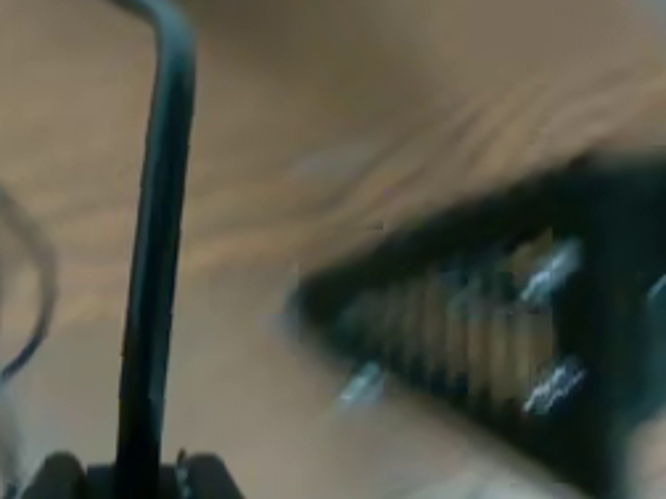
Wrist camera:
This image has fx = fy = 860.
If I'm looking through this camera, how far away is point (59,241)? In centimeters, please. The camera is 40.8 cm from point (59,241).
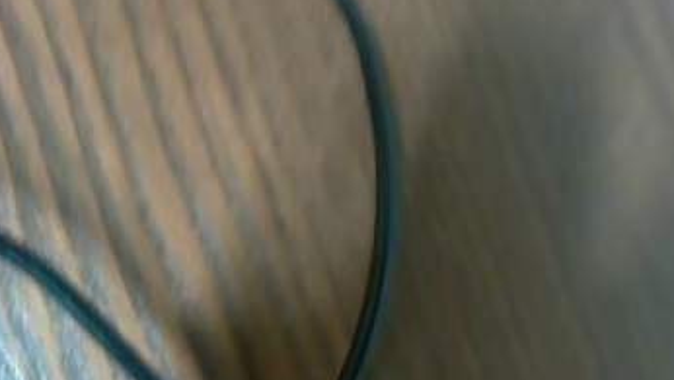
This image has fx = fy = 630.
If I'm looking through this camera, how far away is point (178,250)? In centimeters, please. The camera is 14.3 cm from point (178,250).
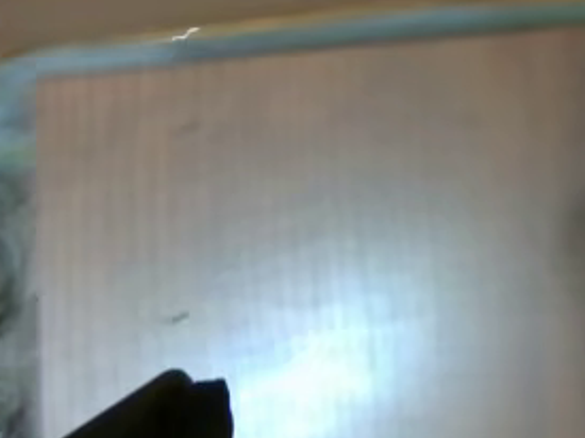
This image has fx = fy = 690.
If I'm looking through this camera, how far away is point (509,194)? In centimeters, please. The camera is 19.4 cm from point (509,194).
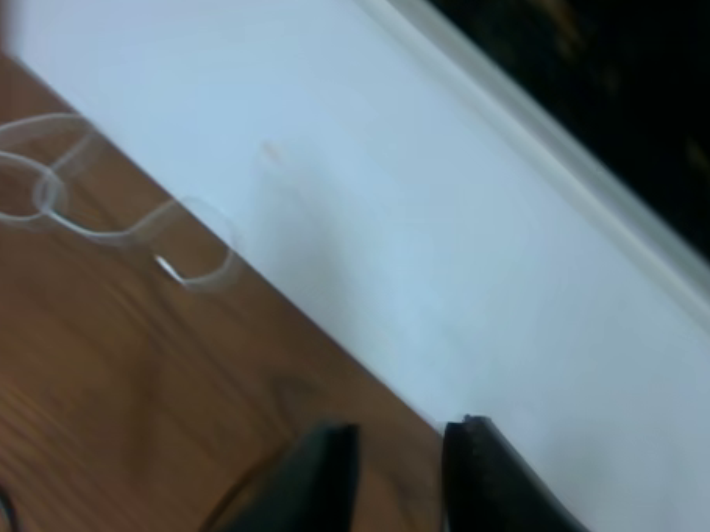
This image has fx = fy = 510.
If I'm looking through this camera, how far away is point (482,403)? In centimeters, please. The camera is 60.3 cm from point (482,403).
